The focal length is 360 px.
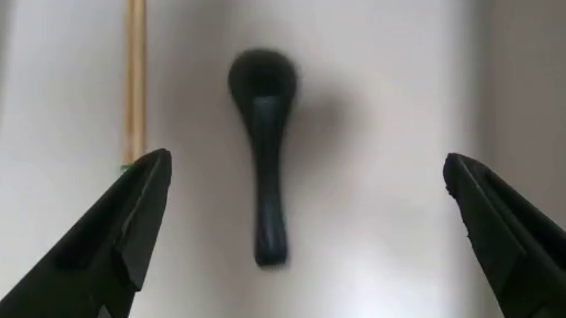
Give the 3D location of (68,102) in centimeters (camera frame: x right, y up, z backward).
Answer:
(-13.5, 3.5, -22.7)

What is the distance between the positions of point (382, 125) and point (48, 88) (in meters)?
0.219

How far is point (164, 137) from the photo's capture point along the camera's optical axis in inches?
9.27

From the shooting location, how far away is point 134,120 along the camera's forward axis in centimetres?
23.2

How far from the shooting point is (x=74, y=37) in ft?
0.744

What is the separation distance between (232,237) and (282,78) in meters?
0.109

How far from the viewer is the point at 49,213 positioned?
220 mm

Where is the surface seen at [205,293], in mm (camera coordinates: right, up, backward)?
(-50, -88, -233)

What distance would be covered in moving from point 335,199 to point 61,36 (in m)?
0.203

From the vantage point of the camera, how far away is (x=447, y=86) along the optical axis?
0.260 m

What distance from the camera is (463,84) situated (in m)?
0.261

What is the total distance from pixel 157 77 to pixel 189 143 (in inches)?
1.85

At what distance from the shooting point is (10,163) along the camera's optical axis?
222mm

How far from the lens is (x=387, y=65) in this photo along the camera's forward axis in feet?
0.846

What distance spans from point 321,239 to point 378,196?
0.163 ft

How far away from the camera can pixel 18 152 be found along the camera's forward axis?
223 mm

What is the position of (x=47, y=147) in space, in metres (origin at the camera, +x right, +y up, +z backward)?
(-0.147, 0.007, -0.224)
